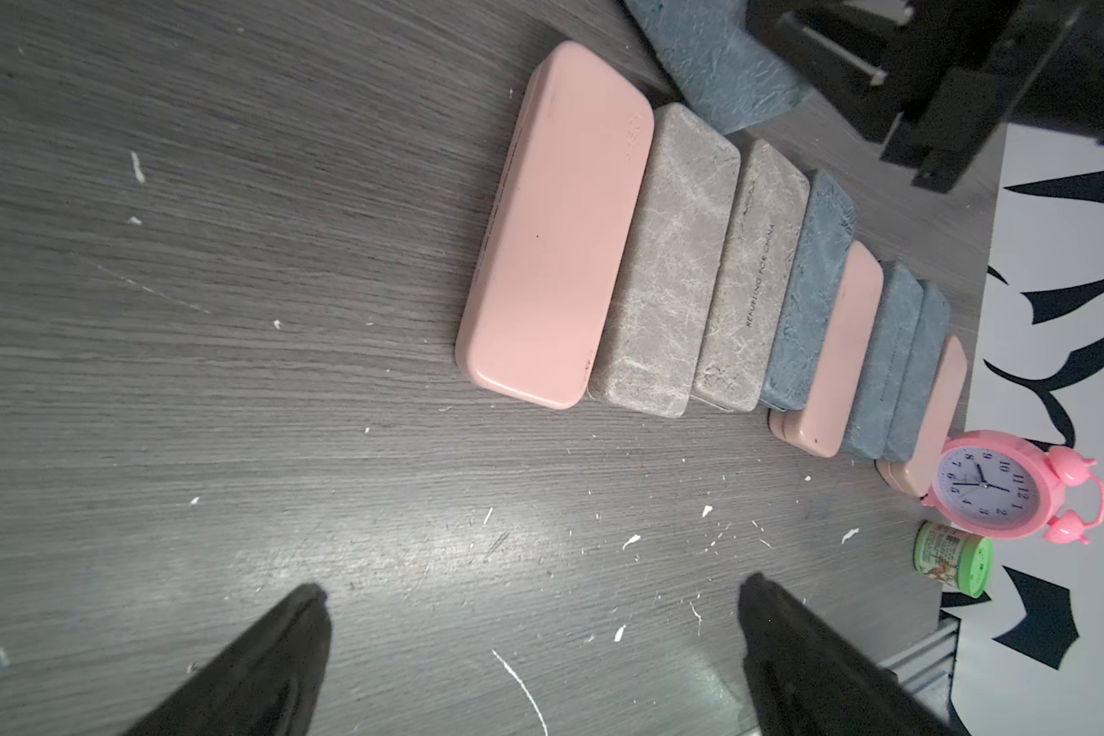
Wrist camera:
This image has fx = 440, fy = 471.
I'd like to know which is nearer the camera: the pink case at 553,243 or the pink clock.
1) the pink case
2) the pink clock
1
Determine the distance from the pink case at 553,243 to the pink clock at 999,484.
1) 597 mm
2) 319 mm
3) 1116 mm
1
Determine the length of the pink case at 553,243.
1) 1651 mm
2) 157 mm
3) 343 mm
4) 753 mm
2
